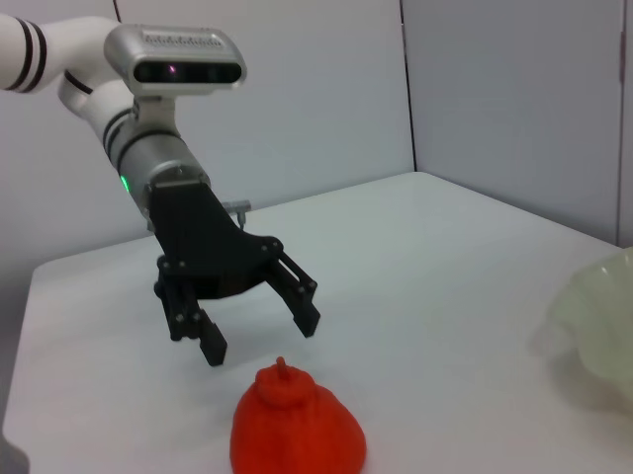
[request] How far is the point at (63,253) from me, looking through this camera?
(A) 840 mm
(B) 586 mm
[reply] (A) 840 mm
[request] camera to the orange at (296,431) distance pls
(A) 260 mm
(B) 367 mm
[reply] (B) 367 mm
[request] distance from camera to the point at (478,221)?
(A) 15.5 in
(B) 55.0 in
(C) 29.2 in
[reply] (C) 29.2 in
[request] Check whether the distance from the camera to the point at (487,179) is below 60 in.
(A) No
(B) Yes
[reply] (B) Yes
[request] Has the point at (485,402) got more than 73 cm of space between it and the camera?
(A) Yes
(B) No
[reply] (B) No
